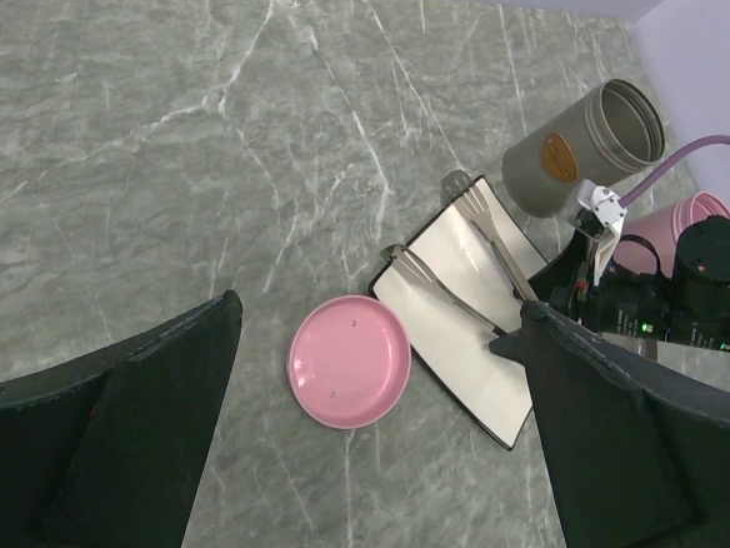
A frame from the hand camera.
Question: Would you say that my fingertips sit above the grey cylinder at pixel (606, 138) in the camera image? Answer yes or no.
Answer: No

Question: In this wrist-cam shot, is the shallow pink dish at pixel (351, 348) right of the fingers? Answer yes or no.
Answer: No

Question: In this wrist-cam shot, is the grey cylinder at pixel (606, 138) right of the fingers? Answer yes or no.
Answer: Yes

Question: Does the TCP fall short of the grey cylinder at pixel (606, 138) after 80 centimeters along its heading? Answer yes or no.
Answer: No

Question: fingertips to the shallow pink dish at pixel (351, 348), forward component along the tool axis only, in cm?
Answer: 13.1 centimeters

